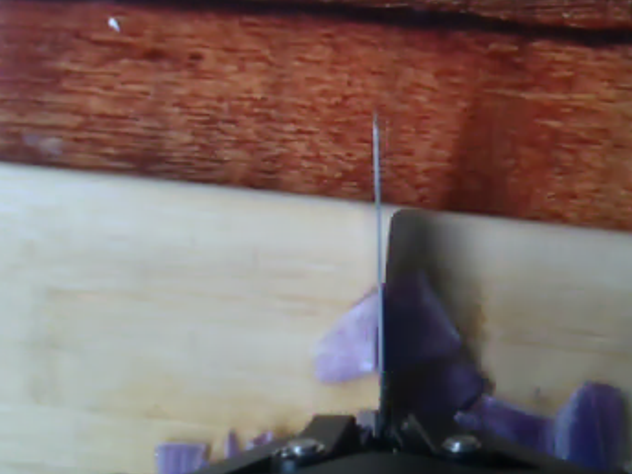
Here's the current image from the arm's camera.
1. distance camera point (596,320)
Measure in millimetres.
Approximately 273 mm.
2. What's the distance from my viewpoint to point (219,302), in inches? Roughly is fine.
That's 11 in.
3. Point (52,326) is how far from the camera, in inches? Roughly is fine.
It's 12 in away.
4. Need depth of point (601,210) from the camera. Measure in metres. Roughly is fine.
0.28 m, roughly.
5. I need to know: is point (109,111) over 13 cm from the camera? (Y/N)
Y.
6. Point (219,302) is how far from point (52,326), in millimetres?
Close to 58 mm.
